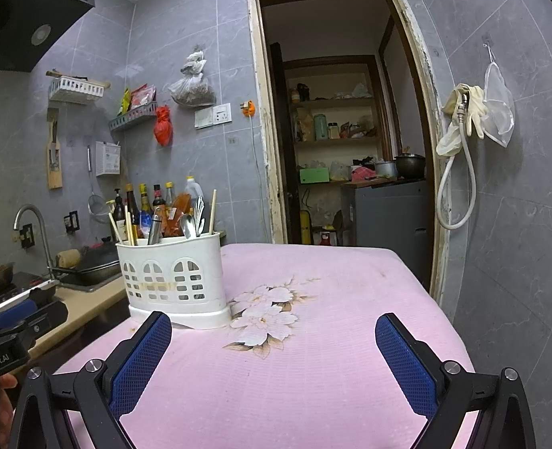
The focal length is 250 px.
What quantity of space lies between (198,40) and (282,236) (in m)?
1.030

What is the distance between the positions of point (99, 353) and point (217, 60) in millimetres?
1136

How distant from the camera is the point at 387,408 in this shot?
148 millimetres

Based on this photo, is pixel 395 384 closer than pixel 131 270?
Yes

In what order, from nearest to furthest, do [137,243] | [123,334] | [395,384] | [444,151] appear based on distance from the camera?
1. [395,384]
2. [123,334]
3. [137,243]
4. [444,151]

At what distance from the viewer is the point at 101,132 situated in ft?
2.965

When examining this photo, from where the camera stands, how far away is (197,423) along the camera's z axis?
5.93 inches

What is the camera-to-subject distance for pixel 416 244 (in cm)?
124.5

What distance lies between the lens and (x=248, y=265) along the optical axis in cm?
54.1

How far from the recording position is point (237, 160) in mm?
984

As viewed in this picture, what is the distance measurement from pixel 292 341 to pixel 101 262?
24.28 inches

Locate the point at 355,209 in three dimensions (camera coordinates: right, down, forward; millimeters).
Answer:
(424, -83, 1269)

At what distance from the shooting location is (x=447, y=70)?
0.701 metres

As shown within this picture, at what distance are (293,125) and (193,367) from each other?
214.1cm

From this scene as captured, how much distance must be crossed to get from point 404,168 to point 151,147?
1364 mm

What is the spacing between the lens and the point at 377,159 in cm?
204.3

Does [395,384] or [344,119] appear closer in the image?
[395,384]

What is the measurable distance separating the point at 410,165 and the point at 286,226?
0.829m

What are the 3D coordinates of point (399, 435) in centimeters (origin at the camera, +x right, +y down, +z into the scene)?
(9.6, 15.7, 11.7)

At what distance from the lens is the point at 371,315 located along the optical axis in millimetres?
301

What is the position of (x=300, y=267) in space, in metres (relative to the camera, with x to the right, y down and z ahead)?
(0.051, 0.089, 0.506)

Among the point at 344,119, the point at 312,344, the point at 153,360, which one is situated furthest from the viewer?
the point at 344,119

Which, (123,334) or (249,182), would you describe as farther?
(249,182)
